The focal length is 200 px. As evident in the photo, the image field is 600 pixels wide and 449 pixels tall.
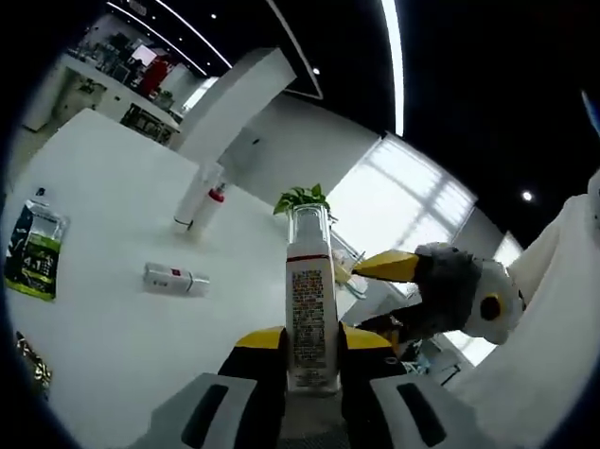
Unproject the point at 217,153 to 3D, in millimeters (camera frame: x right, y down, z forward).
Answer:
(-1251, -1078, 2704)

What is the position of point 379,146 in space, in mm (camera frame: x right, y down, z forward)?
(1177, -1208, 2701)

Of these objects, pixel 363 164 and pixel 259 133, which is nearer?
pixel 363 164

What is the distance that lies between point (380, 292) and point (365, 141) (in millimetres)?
2192

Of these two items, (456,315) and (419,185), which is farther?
(419,185)

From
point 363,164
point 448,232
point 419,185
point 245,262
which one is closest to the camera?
point 245,262

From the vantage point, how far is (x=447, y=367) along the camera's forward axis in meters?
1.513

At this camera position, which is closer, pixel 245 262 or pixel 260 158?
pixel 245 262

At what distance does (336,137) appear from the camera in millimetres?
2925

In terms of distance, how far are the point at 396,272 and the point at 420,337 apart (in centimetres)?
8.8

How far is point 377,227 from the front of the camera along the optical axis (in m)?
2.503

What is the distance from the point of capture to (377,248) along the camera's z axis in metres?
2.453

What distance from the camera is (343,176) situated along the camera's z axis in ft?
9.102

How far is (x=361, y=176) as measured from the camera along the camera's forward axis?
2.696m

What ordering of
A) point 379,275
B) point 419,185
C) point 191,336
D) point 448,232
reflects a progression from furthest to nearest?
point 419,185 → point 448,232 → point 191,336 → point 379,275

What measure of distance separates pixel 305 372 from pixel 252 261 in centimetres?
53.7

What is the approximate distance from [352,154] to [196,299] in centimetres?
292.3

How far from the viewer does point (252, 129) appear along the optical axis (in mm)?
3438

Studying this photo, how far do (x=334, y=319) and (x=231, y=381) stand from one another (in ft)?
0.200

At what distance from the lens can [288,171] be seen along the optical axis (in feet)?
9.970

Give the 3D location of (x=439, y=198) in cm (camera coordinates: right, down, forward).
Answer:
(193.2, -40.2, 228.1)

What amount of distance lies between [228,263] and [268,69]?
115.67 inches

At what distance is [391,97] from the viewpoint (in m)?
2.233
